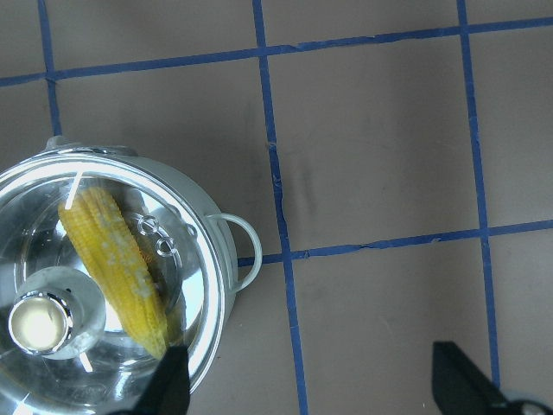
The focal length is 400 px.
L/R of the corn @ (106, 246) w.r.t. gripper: left
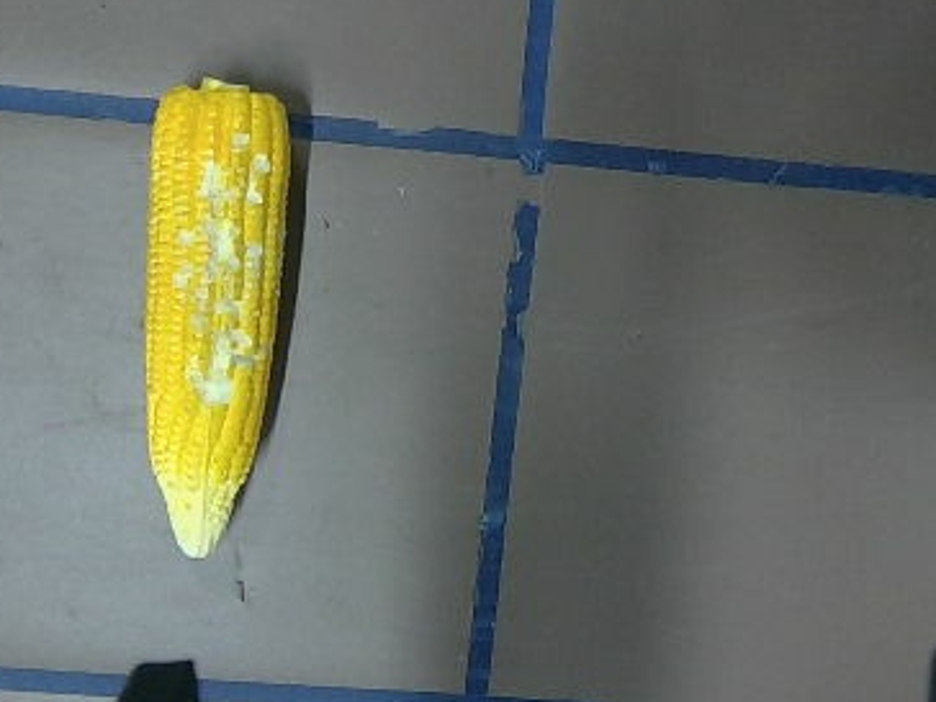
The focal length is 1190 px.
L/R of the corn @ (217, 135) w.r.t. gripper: left
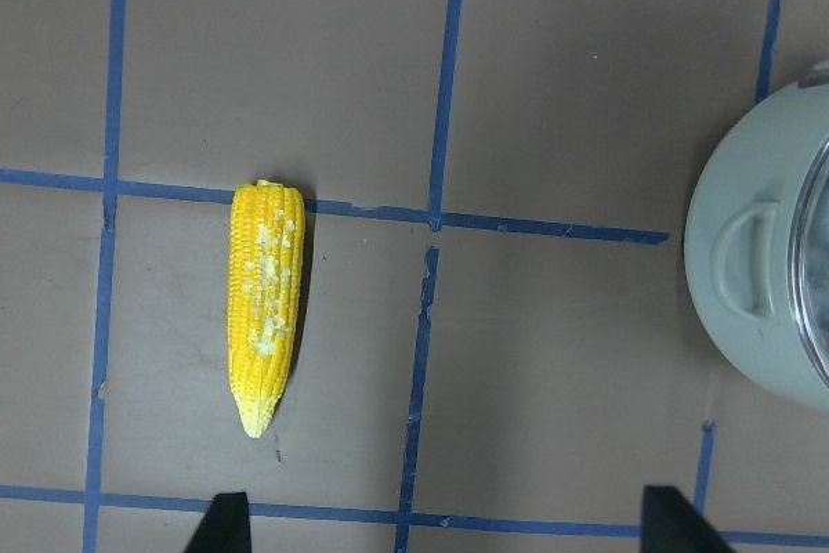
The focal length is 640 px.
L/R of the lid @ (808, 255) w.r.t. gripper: right
